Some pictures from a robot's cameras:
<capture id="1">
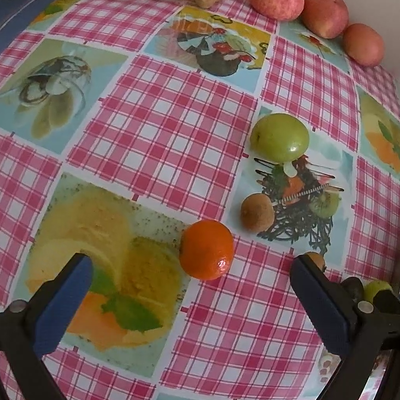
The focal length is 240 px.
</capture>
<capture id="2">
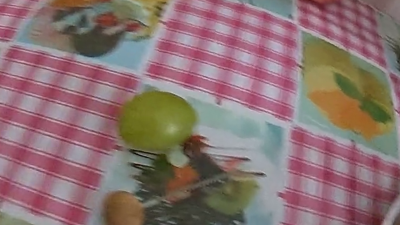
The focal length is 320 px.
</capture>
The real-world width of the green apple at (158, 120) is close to 4.9 cm.
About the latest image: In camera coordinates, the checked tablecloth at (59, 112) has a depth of 21.6 cm.
